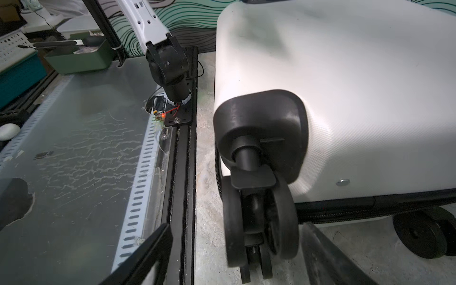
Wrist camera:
Would a gripper nudging the suitcase located at column 334, row 115 straight to the image's vertical midline push it right or left? Left
Sliding the camera sideways to get the suitcase located at column 334, row 115 out of the shot quickest, which way should it move, left or right? Left
